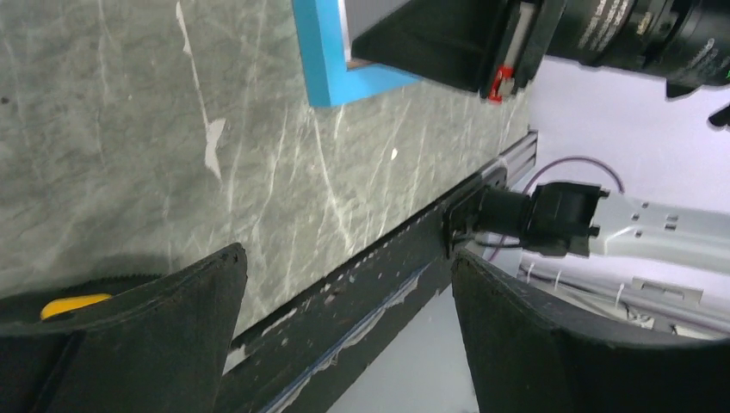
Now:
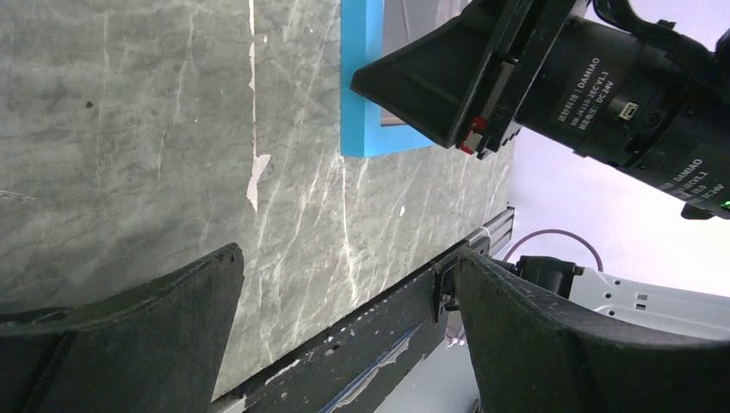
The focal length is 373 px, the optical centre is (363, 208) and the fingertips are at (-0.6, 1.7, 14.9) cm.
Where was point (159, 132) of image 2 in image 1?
[91, 116]
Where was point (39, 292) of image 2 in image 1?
[8, 280]
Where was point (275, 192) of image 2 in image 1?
[237, 156]
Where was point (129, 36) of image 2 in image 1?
[28, 20]
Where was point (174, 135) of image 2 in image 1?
[109, 116]
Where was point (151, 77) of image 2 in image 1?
[67, 61]
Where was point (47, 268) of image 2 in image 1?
[10, 259]
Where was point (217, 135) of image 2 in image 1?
[158, 108]
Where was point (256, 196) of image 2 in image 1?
[216, 163]
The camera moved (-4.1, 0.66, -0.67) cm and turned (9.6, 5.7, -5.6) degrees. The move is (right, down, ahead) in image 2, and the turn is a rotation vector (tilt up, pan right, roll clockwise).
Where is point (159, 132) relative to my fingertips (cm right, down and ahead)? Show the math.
In image 1: (91, 116)
Lens distortion: small
With the camera's turn undone = (91, 116) rotated by (-9.6, -5.7, 5.6) degrees = (48, 147)
Parallax in x = 48 - 159 = -111 px
Pixels from centre = 48 - 363 = -315 px
Depth = (focal length * move right - pixels from centre * move ahead) / parallax = (373 * (-4.1) - (-315) * (-0.67)) / (-111) = (-1529.3 - 211.05) / (-111) = -1740.35 / (-111) = 15.7 cm
Right of the camera = (x - centre x) * depth / focal length = (159 - 363) * 15.7 / 373 = -8.6 cm
Down from the camera = (y - centre y) * depth / focal length = (132 - 208) * 15.7 / 373 = -3.2 cm
Offset = (right, down, depth) - fingertips = (-8.6, -3.2, 15.7) - (-0.6, 1.7, 14.9) = (-8.0, -4.9, 0.8) cm
Between the fingers? no
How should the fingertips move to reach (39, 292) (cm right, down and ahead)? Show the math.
In image 1: (8, 280)
Lens distortion: small
With the camera's turn undone = (8, 280) rotated by (-9.6, -5.7, 5.6) degrees = (-99, 316)
Parallax in x = -99 - 39 = -138 px
Pixels from centre = -99 - 363 = -462 px
Depth = (focal length * move right - pixels from centre * move ahead) / parallax = (373 * (-4.1) - (-462) * (-0.67)) / (-138) = (-1529.3 - 309.54) / (-138) = -1838.84 / (-138) = 13.3 cm
Right of the camera: about -11.8 cm
Down from the camera: about 3.0 cm
Offset = (right, down, depth) - fingertips = (-11.8, 3.0, 13.3) - (-0.6, 1.7, 14.9) = (-11.2, 1.3, -1.6) cm
Between the fingers? no
